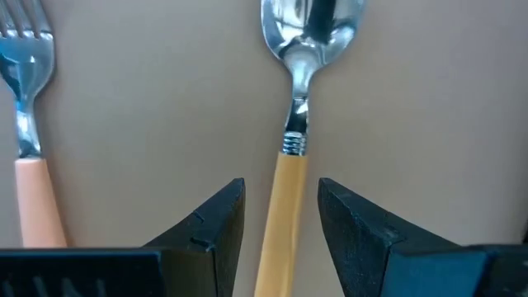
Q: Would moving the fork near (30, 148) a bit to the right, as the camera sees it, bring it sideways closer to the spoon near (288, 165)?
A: yes
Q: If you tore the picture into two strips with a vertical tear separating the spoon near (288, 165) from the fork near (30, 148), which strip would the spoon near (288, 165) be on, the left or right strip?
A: right
